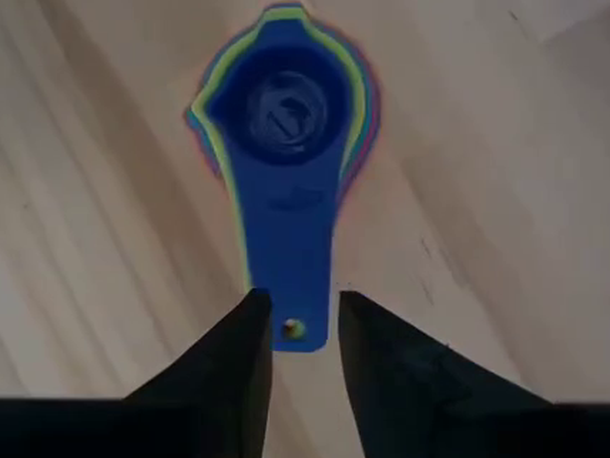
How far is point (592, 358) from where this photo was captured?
24.1 cm

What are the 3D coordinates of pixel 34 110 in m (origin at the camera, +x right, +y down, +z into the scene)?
(-0.161, -0.071, 0.264)

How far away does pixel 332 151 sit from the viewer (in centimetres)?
18.0

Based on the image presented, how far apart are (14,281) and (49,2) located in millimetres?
168

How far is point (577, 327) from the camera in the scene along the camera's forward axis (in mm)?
242

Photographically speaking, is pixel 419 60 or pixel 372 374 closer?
pixel 372 374

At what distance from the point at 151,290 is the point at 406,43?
0.639 ft

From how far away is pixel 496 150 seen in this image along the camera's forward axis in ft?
0.809

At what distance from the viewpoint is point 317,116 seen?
0.618ft

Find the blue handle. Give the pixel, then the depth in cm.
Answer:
(295, 328), 18.8 cm

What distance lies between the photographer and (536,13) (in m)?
0.247

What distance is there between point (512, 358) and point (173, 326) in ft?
0.597

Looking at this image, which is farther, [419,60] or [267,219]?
[419,60]

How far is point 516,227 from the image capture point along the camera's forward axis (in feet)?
0.804

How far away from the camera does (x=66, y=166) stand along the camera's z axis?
262 mm

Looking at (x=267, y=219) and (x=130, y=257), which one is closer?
(x=267, y=219)

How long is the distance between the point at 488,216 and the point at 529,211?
0.020 meters

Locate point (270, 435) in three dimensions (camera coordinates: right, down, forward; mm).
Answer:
(-19, 114, 251)
